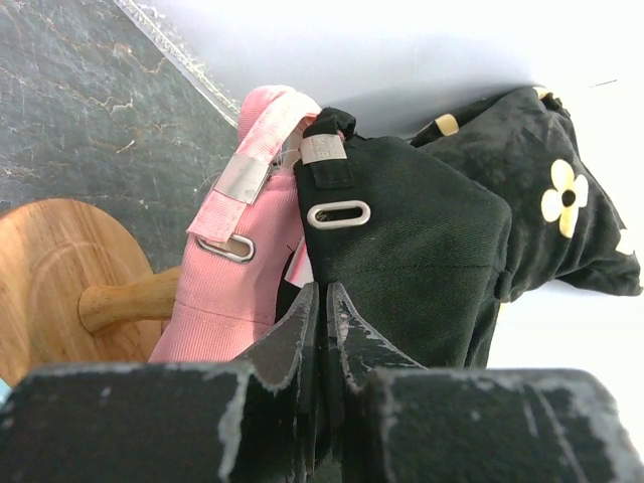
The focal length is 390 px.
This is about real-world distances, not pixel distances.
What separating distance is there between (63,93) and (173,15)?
0.187 meters

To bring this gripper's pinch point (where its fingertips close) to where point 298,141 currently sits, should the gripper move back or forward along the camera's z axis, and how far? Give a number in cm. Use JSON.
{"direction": "forward", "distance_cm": 3.4}

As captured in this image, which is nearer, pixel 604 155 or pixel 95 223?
pixel 95 223

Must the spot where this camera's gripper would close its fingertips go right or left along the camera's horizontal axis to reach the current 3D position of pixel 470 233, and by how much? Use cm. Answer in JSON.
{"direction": "right", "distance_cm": 6.4}

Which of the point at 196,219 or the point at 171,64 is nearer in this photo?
the point at 196,219

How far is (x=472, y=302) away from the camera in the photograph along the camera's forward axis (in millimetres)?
169

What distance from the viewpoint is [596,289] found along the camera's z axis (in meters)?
0.682

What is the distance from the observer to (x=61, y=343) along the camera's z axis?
0.234 m

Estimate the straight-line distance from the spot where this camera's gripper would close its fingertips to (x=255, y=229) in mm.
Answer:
40

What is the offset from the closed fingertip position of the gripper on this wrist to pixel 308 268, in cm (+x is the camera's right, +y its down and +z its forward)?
(-0.6, -0.8, 0.8)

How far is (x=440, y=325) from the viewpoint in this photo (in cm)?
16.4

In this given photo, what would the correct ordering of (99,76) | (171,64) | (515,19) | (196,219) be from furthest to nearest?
(515,19)
(171,64)
(99,76)
(196,219)

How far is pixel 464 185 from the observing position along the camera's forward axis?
7.30 inches

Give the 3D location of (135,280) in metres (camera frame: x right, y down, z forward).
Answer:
(-0.152, 0.031, 0.308)

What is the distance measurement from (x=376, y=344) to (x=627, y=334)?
2.599 ft

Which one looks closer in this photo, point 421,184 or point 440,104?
point 421,184

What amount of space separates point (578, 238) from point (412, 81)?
366mm

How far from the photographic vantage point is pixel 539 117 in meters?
0.641

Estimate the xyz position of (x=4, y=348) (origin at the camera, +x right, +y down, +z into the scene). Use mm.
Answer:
(-169, 56, 202)

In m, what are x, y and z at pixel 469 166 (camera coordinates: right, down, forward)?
(0.215, -0.113, 0.598)

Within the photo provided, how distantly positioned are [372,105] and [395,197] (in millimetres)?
575

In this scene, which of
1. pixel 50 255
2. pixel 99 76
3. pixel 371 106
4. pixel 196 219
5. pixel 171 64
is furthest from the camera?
pixel 371 106

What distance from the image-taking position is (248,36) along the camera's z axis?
485 millimetres

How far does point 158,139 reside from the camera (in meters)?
0.423

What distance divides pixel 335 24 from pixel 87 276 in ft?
1.356

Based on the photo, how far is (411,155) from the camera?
0.189 m

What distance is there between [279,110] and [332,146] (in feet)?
0.100
